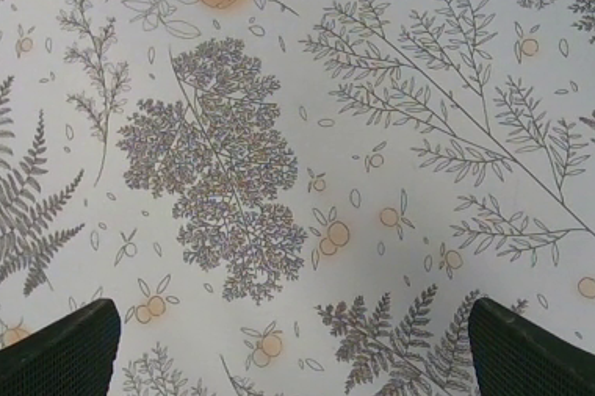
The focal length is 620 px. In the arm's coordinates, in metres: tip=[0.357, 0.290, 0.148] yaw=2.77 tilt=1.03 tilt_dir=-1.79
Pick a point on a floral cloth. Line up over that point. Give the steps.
Floral cloth: at (313, 133)
Where the gripper would land: (364, 318)
Error right in the picture ≈ -0.023 m
Error up in the picture ≈ 0.086 m
Picture right, in the arm's axes = (cos(yaw), sin(yaw)) = (cos(2.77), sin(2.77)) = (-0.932, 0.363)
Picture up, in the arm's axes = (-sin(yaw), cos(yaw)) = (-0.363, -0.932)
Move = error right × picture right + error up × picture up = -0.023 × (-0.932, 0.363) + 0.086 × (-0.363, -0.932) = (-0.010, -0.089) m
Target = tip + move = (0.357, 0.290) + (-0.010, -0.089) = (0.347, 0.201) m
Distance to move = √((-0.010)² + (-0.089)²) = 0.090 m
Lined up before the move (within 0.02 m)? 0.090 ≥ 0.02, so no
